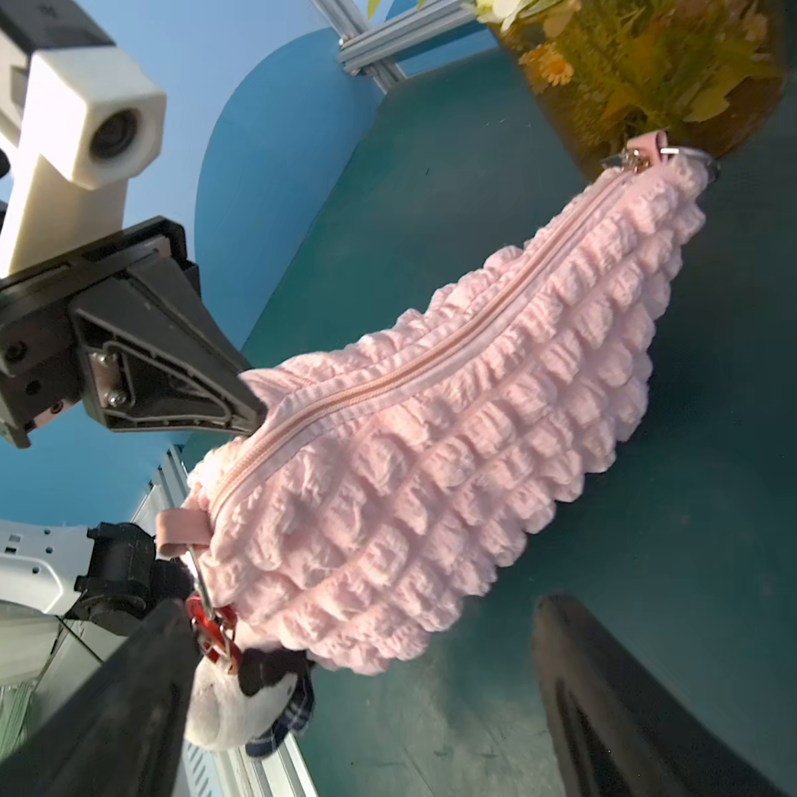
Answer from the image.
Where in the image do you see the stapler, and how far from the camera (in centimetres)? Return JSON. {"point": null, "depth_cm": null}
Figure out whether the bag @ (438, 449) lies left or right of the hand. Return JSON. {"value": "right"}
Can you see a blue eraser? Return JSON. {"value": false}
